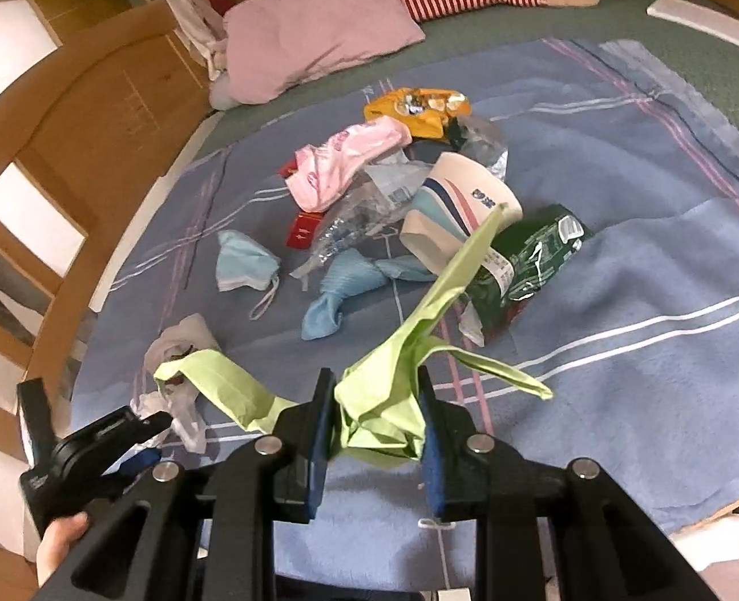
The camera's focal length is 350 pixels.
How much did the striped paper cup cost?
I can't tell from the photo how much the cup cost.
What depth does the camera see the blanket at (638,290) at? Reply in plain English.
About 20.3 centimetres.
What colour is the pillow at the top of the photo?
The pillow is pink.
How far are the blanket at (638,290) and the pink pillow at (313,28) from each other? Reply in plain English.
Roughly 85.9 centimetres in a straight line.
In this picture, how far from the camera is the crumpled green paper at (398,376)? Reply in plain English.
Close to 10.8 centimetres.
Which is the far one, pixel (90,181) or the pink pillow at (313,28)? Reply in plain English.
Farther: the pink pillow at (313,28)
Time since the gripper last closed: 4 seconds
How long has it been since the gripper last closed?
It has been 4 seconds since the gripper last closed.
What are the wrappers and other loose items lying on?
A striped cloth
